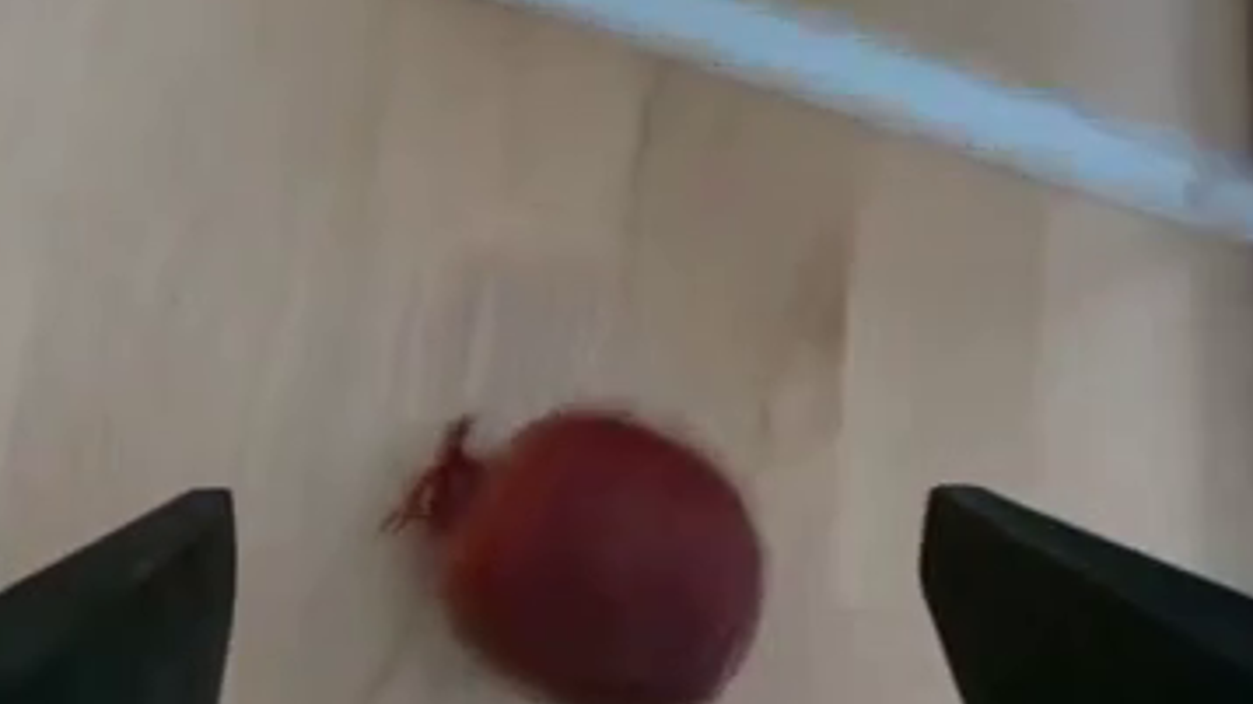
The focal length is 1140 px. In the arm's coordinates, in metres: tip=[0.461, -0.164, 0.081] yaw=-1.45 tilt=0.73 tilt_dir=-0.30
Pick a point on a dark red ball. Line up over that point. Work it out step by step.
Dark red ball: at (607, 562)
Where the gripper would land: (377, 588)
Gap right in the picture ≈ 0.019 m
Gap up in the picture ≈ 0.002 m
Picture right, in the arm's axes = (cos(yaw), sin(yaw)) = (cos(-1.45), sin(-1.45)) = (0.121, -0.993)
Picture up, in the arm's axes = (-sin(yaw), cos(yaw)) = (0.993, 0.121)
Move = gap right × picture right + gap up × picture up = 0.019 × (0.121, -0.993) + 0.002 × (0.993, 0.121) = (0.004, -0.019) m
New position = tip + move = (0.461, -0.164) + (0.004, -0.019) = (0.465, -0.183) m
Distance to move = √(0.004² + (-0.019)²) = 0.019 m
Lined up already (within 0.02 m)? 0.019 < 0.02, so yes
